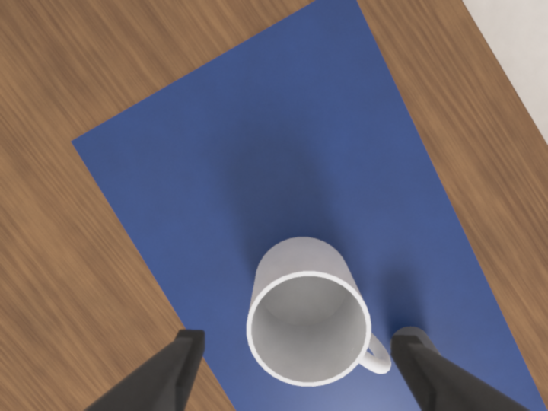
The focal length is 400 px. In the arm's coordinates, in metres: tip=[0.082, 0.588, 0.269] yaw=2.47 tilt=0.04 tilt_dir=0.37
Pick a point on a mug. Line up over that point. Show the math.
Mug: at (310, 316)
Going straight down, the gripper lands at: (288, 215)
Gap right in the image: about 0.022 m
Gap up in the image: about -0.087 m
Image right, in the arm's axes = (cos(yaw), sin(yaw)) = (cos(2.47), sin(2.47)) = (-0.783, 0.622)
Image up, in the arm's axes = (-sin(yaw), cos(yaw)) = (-0.622, -0.783)
Move = gap right * image right + gap up * image up = 0.022 * (-0.783, 0.622) + (-0.087) * (-0.622, -0.783) = (0.037, 0.082) m
Goal = tip + move = (0.082, 0.588) + (0.037, 0.082) = (0.119, 0.670) m
Distance to move = sqrt(0.037^2 + 0.082^2) = 0.090 m
Lined up before the move (within 0.02 m)? 0.090 >= 0.02, so no
